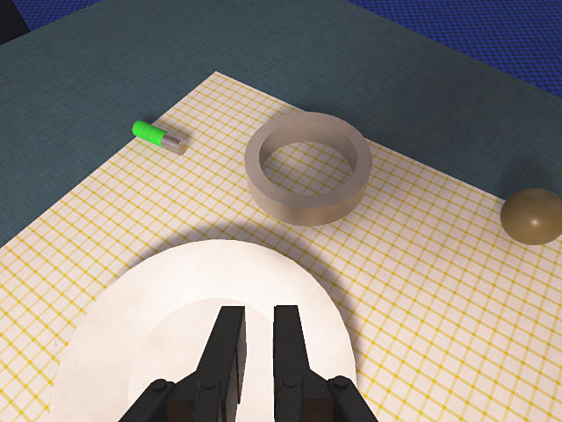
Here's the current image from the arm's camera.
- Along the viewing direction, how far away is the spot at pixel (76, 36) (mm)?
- Roughly 436 mm from the viewpoint.
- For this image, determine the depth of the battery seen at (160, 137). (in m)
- Its depth is about 0.326 m.
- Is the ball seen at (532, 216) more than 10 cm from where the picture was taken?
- yes
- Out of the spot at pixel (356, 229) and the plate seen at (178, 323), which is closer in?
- The plate seen at (178, 323) is closest.
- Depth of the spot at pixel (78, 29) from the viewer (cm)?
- Roughly 44.4 cm from the viewpoint.
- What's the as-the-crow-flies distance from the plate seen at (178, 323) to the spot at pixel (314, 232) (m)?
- It comes to 0.114 m.
